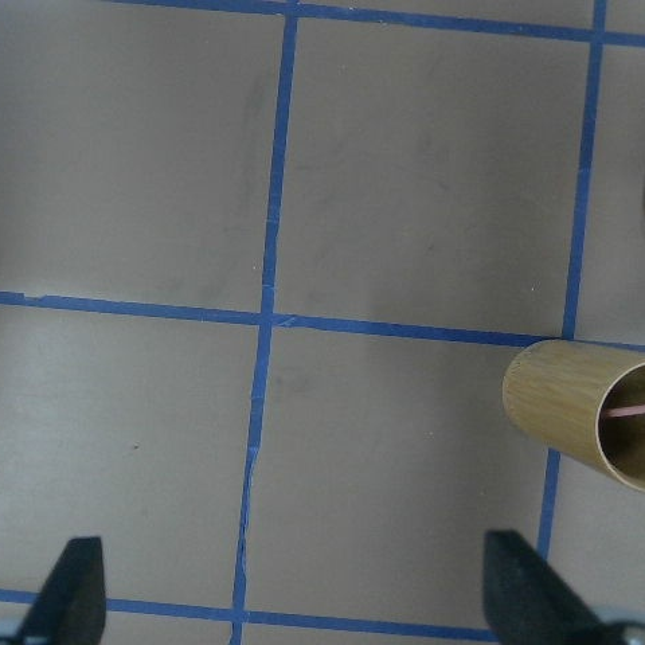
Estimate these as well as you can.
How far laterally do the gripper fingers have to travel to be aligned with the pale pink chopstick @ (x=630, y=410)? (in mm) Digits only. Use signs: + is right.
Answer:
244
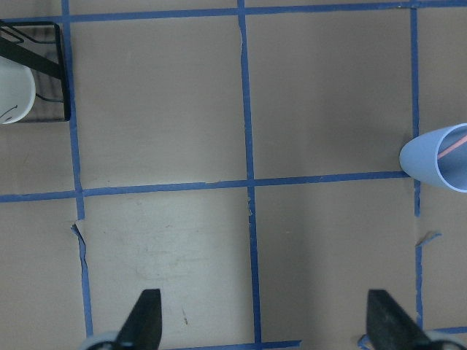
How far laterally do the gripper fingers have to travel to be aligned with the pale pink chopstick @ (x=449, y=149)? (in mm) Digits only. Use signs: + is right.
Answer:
258
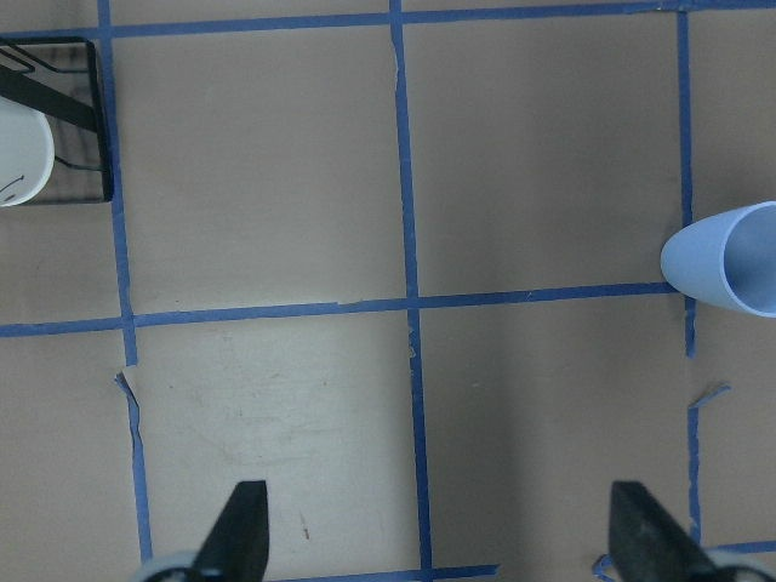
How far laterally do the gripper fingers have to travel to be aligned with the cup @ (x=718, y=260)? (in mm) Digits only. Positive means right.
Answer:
211
